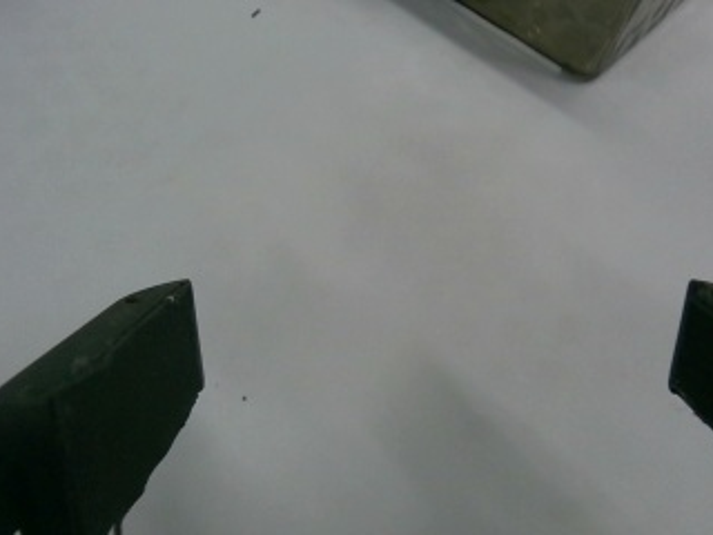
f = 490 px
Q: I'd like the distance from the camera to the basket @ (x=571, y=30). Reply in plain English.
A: Maybe 7.5 in.
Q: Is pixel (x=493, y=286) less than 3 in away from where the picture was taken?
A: No
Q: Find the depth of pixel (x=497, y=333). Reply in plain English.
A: 6.1 in from the camera.
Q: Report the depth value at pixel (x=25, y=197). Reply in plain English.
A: 7.2 in from the camera.
